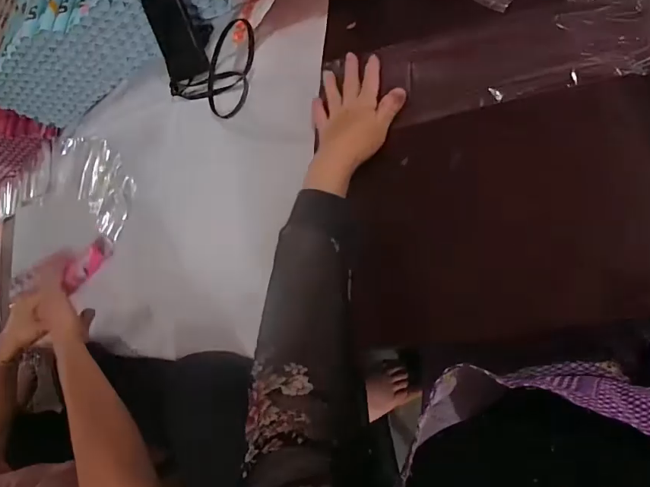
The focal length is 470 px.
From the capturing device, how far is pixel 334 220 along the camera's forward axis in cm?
47.7

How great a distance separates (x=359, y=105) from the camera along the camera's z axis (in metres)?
0.517

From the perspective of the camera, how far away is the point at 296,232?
1.517ft

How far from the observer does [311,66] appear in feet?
2.004
